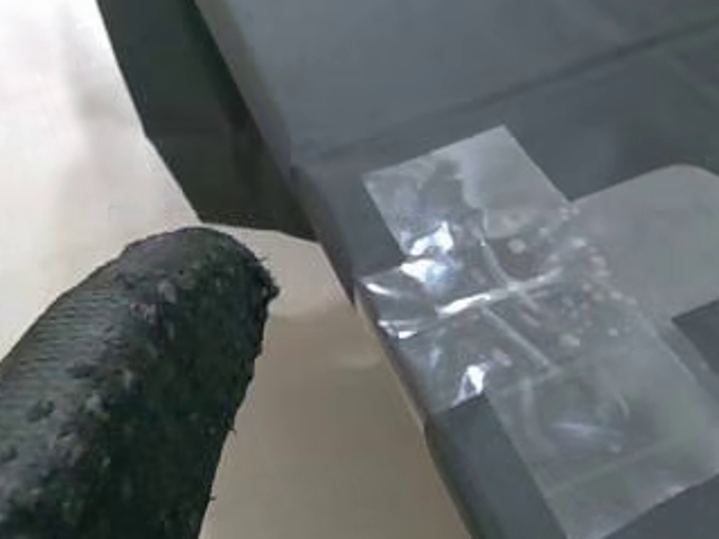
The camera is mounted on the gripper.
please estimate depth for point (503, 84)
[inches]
The camera is 13.3in from point (503, 84).

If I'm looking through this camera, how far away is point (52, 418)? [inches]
It's roughly 2.7in from the lens.

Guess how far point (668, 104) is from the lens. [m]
I'd estimate 0.312m.

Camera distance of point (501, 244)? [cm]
Point (501, 244) sits about 28.0cm away.

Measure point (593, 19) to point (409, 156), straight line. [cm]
Roughly 10.5cm.

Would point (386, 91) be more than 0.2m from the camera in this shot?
Yes.

